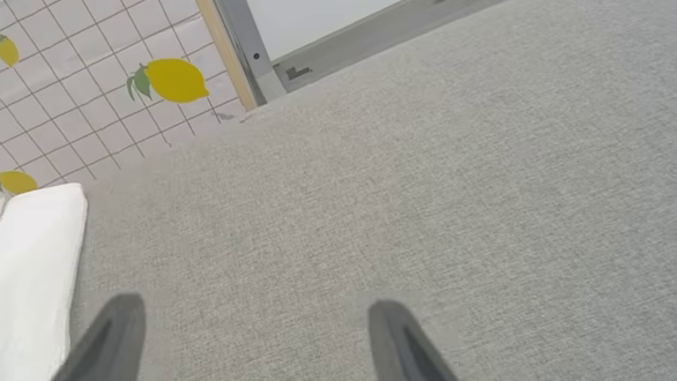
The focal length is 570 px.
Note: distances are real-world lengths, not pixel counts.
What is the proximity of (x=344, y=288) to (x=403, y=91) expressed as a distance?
177mm

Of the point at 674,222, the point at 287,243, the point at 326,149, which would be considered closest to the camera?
the point at 674,222

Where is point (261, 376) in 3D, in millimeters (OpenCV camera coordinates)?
(-35, 87, 259)

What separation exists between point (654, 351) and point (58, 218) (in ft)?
1.24

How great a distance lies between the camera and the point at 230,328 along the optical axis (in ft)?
0.94

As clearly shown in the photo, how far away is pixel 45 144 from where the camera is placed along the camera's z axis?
0.92 meters

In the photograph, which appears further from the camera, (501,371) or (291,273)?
(291,273)

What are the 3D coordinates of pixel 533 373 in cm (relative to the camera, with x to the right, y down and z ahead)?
(7.7, 7.3, 23.6)

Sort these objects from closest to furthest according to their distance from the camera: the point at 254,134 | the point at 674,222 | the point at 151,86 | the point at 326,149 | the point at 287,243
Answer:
the point at 674,222
the point at 287,243
the point at 326,149
the point at 254,134
the point at 151,86

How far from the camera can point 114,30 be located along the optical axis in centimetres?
85.1

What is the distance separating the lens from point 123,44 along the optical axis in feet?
2.84

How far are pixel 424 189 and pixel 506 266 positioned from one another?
0.07 metres

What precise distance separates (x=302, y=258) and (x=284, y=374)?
73mm

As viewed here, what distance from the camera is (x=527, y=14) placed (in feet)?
1.50

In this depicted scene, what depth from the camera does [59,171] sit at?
94.9cm

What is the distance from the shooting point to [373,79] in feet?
1.46

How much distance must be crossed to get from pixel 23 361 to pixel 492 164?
0.942ft

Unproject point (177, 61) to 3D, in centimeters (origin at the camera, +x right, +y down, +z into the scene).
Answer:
(-25.3, -20.4, 90.6)

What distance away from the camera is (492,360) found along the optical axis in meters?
0.24

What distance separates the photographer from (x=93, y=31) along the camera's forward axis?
843mm

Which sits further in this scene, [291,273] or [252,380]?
[291,273]

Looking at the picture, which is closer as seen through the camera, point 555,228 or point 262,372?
point 262,372

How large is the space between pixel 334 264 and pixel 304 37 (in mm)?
912
